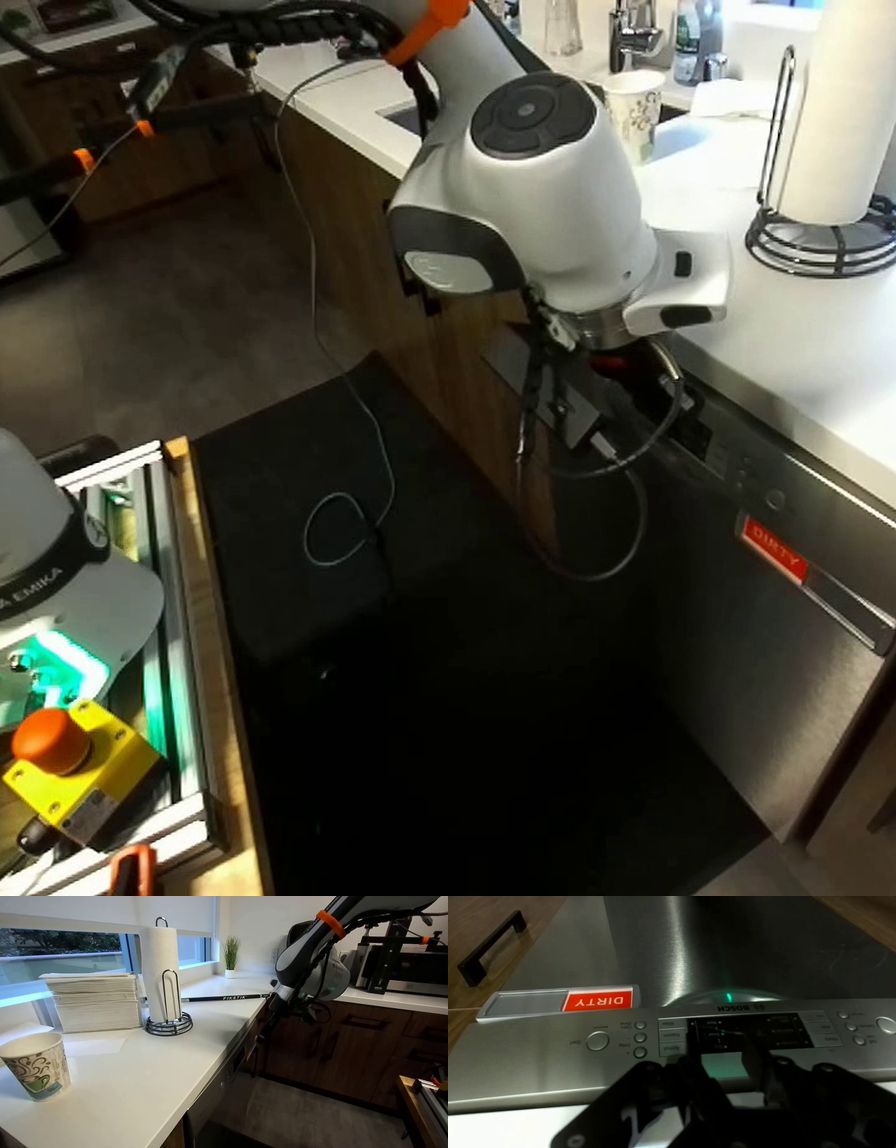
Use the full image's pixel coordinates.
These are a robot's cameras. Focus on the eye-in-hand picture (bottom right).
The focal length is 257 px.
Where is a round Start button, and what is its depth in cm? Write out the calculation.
Location: (597, 1041)
Endpoints: (586, 1041), (608, 1041)
Apparent span = 608 - 586 = 22 px
Actual span ≈ 2.1 cm
Depth = focal length × actual span / apparent span = 257 × 2.1 / 22 = 24.5 cm
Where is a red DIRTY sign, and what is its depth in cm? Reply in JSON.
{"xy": [598, 1000], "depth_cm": 29.5}
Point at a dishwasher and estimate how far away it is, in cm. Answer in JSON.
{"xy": [536, 1063], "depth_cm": 23.2}
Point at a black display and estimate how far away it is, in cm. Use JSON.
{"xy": [728, 1027], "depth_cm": 25.8}
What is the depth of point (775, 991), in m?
0.32
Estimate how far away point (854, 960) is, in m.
0.39
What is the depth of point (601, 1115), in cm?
8.8
